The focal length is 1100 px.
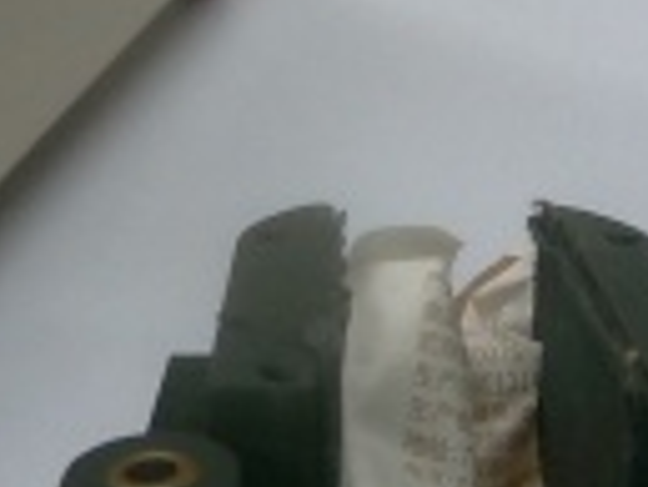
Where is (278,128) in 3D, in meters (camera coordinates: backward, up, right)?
(-0.260, 0.028, -0.011)

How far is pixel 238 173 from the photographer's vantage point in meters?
0.251

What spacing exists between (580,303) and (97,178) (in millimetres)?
181

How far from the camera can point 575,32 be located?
27.3 centimetres

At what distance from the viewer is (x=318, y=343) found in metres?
0.085

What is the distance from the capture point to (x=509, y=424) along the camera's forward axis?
0.319 feet

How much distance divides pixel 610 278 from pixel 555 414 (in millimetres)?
13

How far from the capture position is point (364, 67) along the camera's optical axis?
27.2 centimetres

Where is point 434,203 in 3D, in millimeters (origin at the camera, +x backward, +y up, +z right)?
(-238, 9, 24)

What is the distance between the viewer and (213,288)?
9.00 inches

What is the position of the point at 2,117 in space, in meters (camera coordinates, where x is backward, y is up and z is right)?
(-0.226, 0.026, -0.066)

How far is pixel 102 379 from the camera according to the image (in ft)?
0.707

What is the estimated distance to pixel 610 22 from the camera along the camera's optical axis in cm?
27.4

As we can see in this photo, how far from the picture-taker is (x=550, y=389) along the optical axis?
3.76 inches
